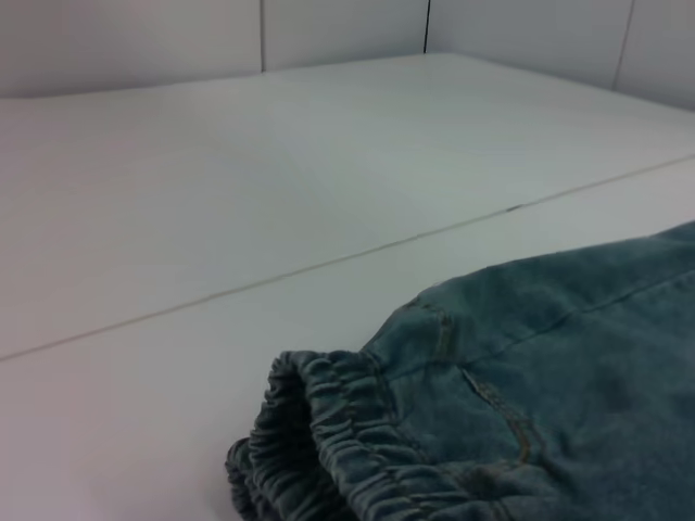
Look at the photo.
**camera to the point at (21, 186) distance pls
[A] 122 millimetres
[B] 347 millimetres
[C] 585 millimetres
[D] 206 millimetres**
C

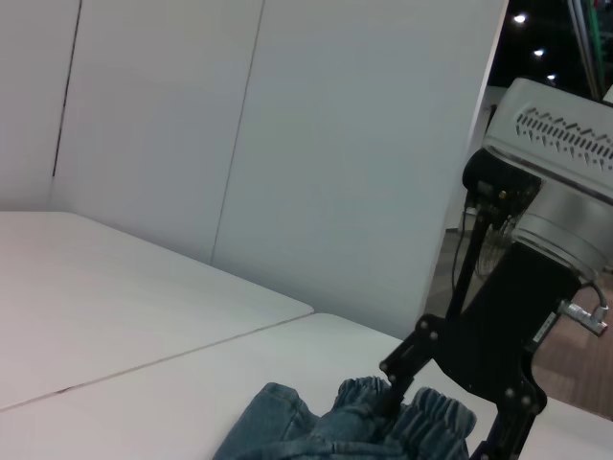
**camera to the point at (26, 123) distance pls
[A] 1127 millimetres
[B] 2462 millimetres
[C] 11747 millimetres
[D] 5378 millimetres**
A

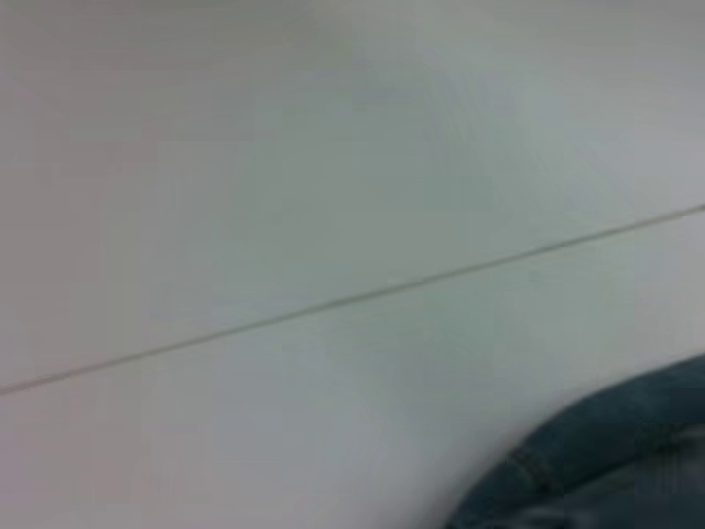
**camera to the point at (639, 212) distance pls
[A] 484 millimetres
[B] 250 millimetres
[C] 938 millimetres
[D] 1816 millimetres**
A

